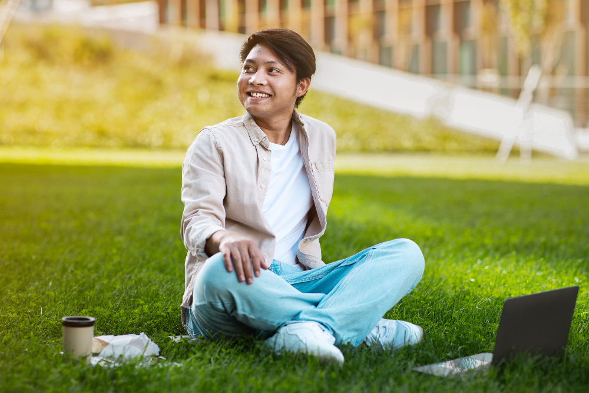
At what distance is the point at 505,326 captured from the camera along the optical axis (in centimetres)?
233

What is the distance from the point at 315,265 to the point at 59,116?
20.2 m

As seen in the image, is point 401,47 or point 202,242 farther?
point 401,47

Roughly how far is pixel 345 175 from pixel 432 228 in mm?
5776

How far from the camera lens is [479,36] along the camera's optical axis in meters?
27.3

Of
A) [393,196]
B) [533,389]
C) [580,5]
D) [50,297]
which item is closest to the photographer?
[533,389]

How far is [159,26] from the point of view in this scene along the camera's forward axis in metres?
37.7

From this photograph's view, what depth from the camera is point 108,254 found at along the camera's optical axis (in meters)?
4.91

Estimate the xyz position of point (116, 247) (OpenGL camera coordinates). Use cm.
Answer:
(-145, -42, -522)

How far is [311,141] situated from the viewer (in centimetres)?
306

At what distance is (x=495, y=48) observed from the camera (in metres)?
27.0

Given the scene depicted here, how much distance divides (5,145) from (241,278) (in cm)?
1821

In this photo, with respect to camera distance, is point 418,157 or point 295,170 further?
point 418,157

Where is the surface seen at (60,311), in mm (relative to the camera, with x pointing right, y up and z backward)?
(-1210, -595, -3330)

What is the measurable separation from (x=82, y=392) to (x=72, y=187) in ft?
25.8

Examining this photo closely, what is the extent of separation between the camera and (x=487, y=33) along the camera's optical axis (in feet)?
85.6

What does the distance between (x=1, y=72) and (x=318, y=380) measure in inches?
943

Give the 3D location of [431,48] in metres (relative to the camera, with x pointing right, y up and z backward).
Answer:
(6.51, 7.06, -30.55)

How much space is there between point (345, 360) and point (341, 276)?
16.5 inches

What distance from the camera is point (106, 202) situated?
7996 mm

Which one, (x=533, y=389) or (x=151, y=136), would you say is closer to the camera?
(x=533, y=389)

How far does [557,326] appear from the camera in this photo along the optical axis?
2.57 metres

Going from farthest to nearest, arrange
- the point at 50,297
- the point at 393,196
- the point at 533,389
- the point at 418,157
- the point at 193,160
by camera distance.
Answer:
the point at 418,157
the point at 393,196
the point at 50,297
the point at 193,160
the point at 533,389
